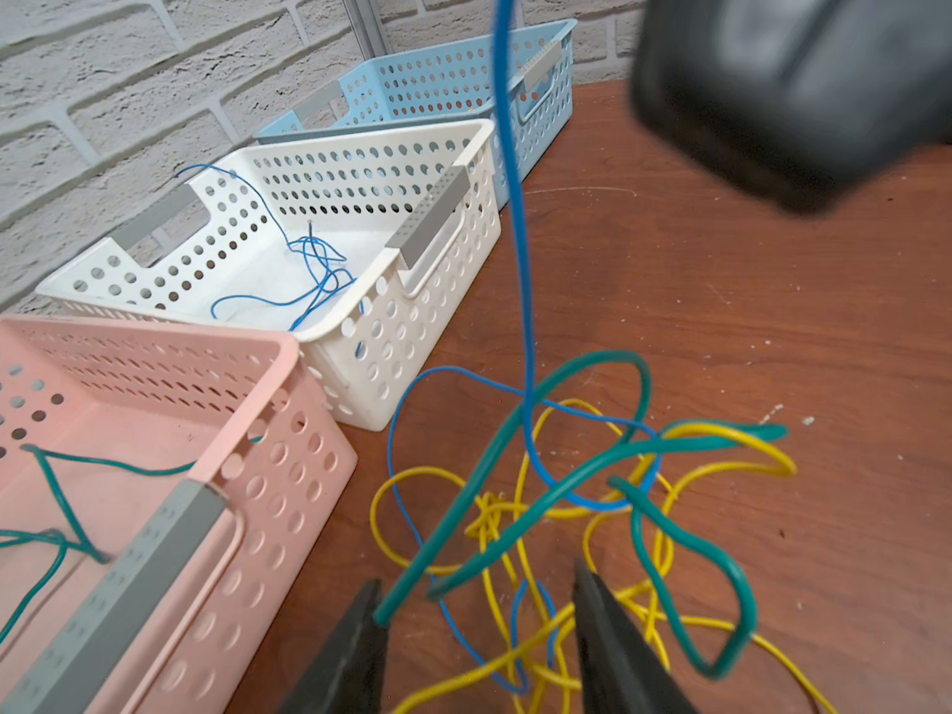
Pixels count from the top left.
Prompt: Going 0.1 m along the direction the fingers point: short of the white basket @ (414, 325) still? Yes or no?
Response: yes

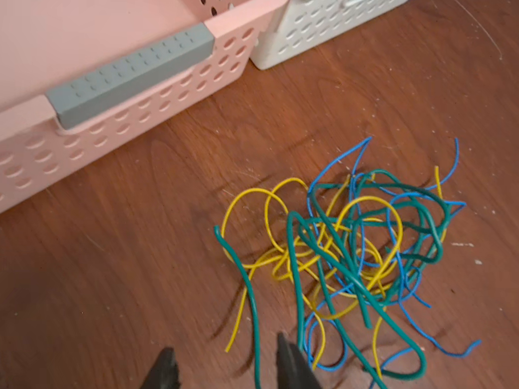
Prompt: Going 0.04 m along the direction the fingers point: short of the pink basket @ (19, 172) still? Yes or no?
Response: yes

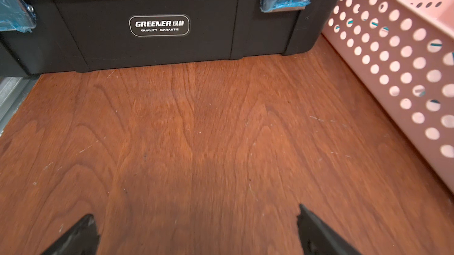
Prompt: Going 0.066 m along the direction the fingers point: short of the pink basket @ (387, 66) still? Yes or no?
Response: yes

